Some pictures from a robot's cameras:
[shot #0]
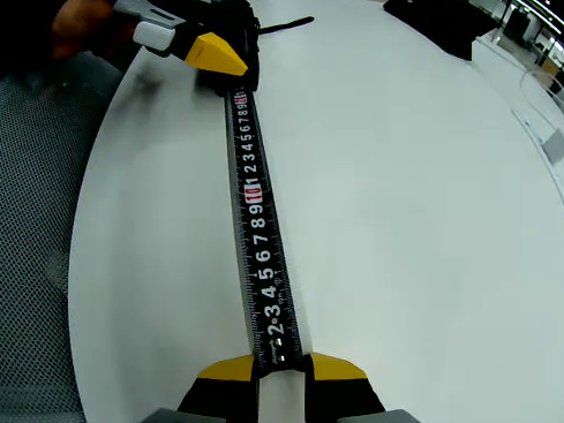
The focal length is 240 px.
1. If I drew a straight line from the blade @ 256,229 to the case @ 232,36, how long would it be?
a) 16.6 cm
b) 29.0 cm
a) 16.6 cm
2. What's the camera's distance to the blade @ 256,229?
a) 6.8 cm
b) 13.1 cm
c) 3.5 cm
b) 13.1 cm
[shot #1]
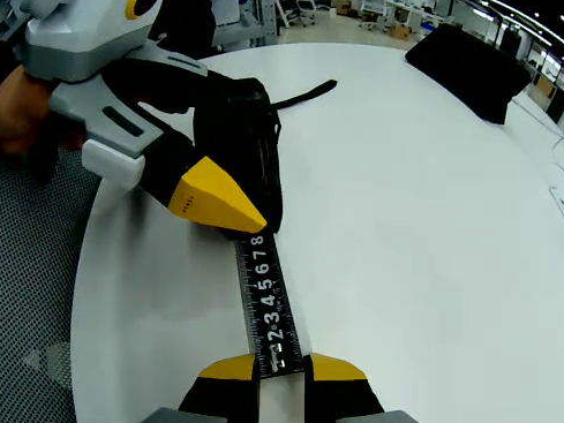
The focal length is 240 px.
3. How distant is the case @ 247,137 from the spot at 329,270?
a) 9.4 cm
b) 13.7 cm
a) 9.4 cm
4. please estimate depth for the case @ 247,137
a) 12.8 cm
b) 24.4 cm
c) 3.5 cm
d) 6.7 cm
a) 12.8 cm
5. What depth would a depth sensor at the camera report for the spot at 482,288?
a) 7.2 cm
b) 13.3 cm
b) 13.3 cm
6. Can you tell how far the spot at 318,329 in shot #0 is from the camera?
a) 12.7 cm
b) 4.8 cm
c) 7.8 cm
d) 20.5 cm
a) 12.7 cm
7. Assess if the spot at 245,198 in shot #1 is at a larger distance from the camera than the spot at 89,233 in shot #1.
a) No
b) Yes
a) No
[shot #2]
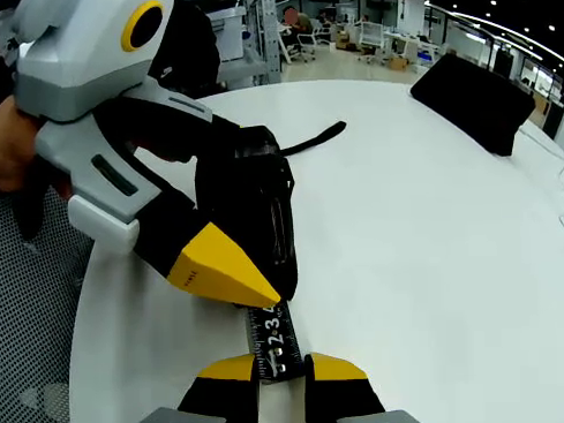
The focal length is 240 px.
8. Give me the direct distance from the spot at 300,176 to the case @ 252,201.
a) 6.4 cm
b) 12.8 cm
b) 12.8 cm
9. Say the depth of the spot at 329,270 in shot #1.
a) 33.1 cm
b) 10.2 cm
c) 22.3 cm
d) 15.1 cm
d) 15.1 cm
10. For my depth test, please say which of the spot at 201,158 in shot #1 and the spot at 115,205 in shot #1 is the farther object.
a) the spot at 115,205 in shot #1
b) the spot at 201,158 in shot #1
a) the spot at 115,205 in shot #1
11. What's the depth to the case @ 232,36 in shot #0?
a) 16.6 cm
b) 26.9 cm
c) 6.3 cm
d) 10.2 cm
a) 16.6 cm
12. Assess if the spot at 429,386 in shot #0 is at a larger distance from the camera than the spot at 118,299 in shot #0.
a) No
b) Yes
a) No
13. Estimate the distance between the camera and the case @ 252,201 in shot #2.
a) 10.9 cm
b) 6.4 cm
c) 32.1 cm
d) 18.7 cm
a) 10.9 cm
